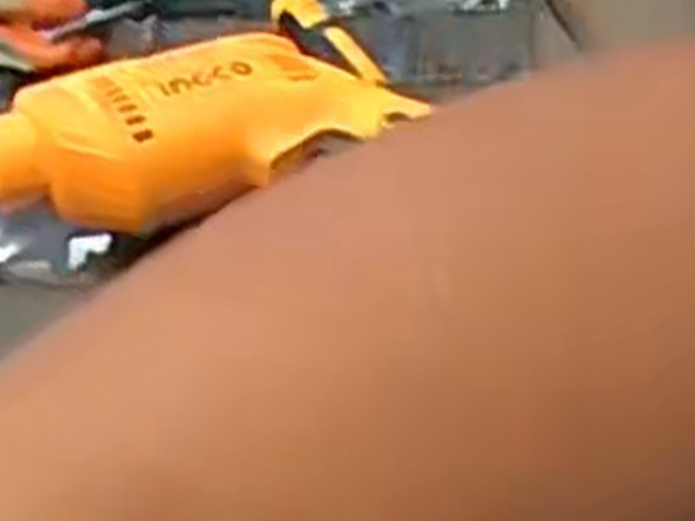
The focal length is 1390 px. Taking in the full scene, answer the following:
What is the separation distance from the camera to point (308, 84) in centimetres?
64.8

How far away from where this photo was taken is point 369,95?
2.119ft

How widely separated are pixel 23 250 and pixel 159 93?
148 mm

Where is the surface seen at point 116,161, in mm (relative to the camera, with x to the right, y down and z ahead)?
(-101, -44, 608)

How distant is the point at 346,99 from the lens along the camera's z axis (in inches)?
25.59

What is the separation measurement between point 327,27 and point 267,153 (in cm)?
17.5

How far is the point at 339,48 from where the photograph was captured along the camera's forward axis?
2.559ft

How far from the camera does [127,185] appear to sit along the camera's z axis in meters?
0.614

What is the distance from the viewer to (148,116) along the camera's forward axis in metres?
0.610

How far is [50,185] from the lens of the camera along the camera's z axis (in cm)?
62.4

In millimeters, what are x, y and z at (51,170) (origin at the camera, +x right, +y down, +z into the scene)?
(-131, -40, 619)

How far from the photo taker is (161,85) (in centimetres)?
62.5

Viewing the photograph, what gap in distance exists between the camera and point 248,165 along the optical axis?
2.053 feet

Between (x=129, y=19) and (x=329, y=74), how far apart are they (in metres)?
0.274

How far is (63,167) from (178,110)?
0.057 meters

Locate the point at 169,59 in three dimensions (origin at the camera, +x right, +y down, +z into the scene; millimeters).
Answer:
(-83, -93, 642)
